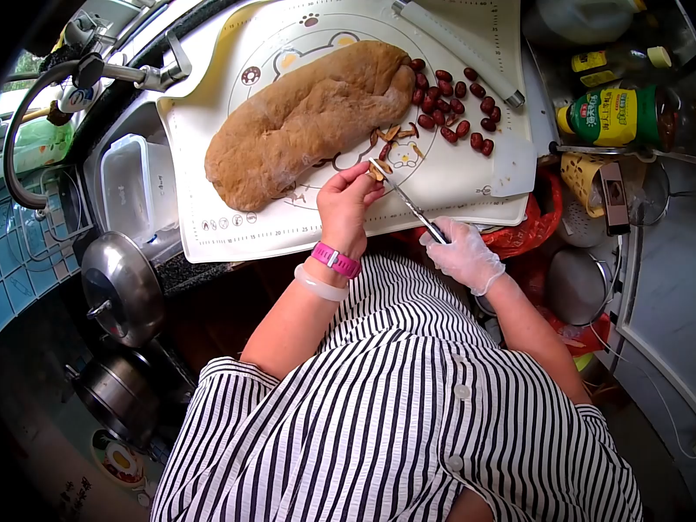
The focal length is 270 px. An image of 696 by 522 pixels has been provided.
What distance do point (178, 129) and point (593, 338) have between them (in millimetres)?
1173

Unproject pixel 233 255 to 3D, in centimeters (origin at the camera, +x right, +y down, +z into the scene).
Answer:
(-21.5, -1.1, 46.7)

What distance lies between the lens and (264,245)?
0.454m

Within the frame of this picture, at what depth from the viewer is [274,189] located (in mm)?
394

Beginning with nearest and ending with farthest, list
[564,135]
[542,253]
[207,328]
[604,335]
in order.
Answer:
[564,135] → [604,335] → [542,253] → [207,328]

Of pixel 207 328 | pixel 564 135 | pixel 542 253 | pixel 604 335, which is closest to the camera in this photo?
pixel 564 135

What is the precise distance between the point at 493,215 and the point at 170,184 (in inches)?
28.79

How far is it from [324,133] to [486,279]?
11.76 inches

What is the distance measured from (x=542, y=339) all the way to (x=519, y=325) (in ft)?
0.125

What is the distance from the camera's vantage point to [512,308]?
0.285 m

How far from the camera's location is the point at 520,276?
0.819 m

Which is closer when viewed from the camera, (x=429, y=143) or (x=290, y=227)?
(x=429, y=143)

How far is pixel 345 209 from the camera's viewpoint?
319 millimetres

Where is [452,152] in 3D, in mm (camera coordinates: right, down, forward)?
(165, -176, 381)

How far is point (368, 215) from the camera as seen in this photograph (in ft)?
1.400

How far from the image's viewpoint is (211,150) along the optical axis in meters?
0.370

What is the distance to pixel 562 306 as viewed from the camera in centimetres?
58.2

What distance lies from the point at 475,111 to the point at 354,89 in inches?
7.85

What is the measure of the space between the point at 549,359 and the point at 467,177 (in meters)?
0.305

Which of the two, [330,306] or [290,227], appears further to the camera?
[290,227]

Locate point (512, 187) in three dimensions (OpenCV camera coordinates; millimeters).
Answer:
(280, -128, 382)

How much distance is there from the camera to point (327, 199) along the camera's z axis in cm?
33.8

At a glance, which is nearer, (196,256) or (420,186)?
(420,186)
